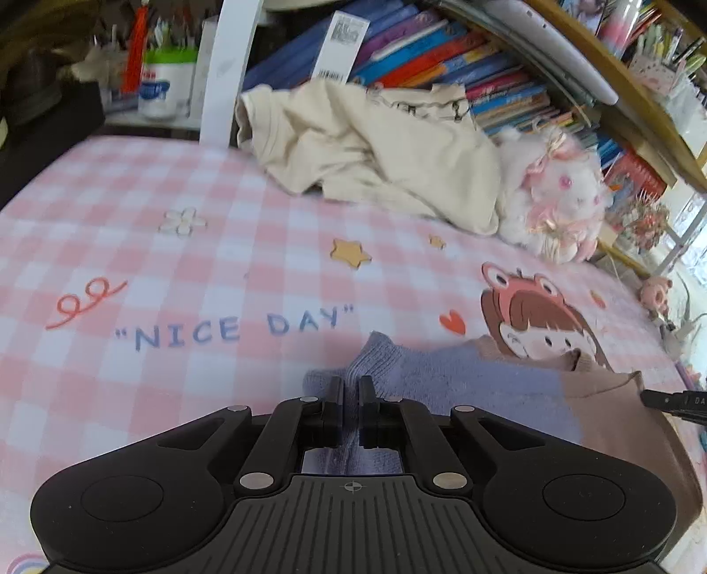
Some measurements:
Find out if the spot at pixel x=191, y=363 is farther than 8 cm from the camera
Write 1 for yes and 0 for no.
1
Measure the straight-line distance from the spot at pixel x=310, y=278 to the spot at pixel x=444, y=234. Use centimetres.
18 cm
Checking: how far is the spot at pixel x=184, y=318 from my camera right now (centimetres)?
18 cm
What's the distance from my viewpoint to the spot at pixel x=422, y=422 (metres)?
0.09 m
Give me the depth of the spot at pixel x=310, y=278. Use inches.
9 in
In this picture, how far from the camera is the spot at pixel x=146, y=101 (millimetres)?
316 mm
